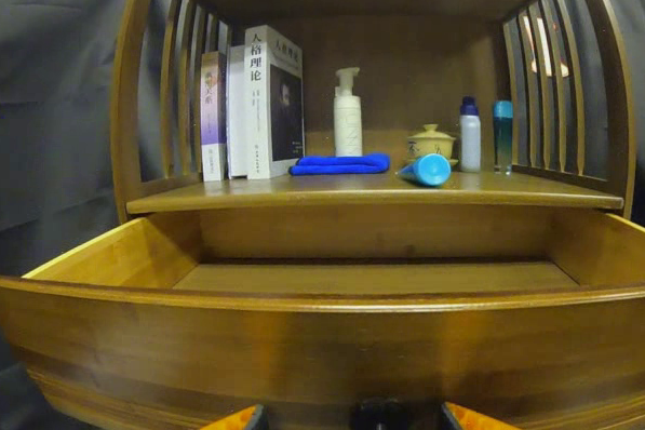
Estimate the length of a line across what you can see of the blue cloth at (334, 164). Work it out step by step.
Actual size ≈ 14.2 cm
Edges: (293, 165), (389, 163)
Size in the image = √((389 - 293)² + (165 - 163)²) = 96 px
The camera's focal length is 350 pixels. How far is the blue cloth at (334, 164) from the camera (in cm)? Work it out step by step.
Distance from the camera = focal length × actual size / size in the image = 350 × 14.2 / 96 = 51.8 cm
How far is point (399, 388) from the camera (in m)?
0.139
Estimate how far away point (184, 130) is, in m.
0.436
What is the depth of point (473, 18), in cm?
50.9
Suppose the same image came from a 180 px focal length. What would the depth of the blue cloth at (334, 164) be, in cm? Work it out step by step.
Distance from the camera = focal length × actual size / size in the image = 180 × 14.2 / 96 = 26.6 cm
